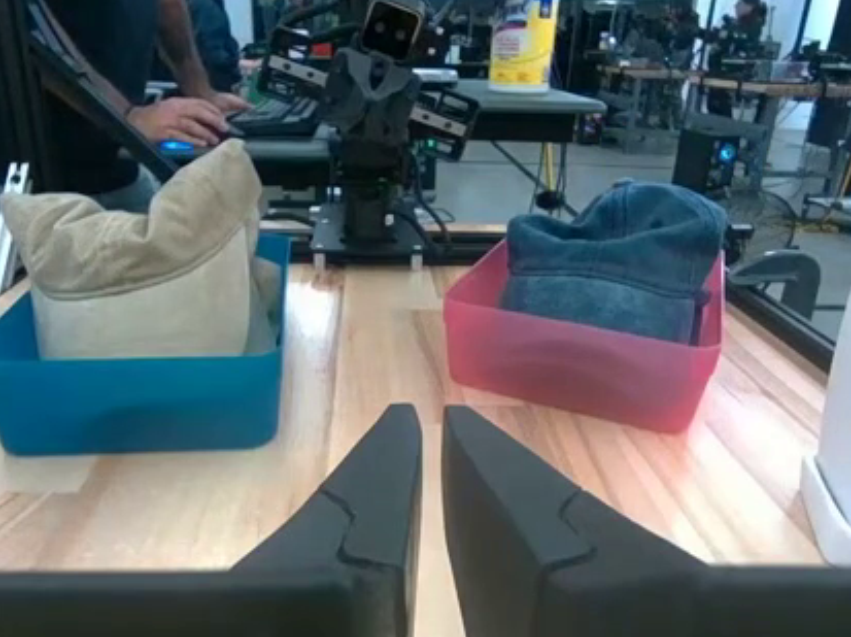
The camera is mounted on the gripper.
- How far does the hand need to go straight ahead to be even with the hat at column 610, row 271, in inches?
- About 15.1 inches, forward only.
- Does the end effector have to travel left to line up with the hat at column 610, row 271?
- Nope.
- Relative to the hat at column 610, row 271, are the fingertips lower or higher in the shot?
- In the shot, the fingertips appear lower than the hat at column 610, row 271.
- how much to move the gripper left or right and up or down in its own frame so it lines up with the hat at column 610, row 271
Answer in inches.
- It's 6.7 inches to the right and 3.3 inches down.
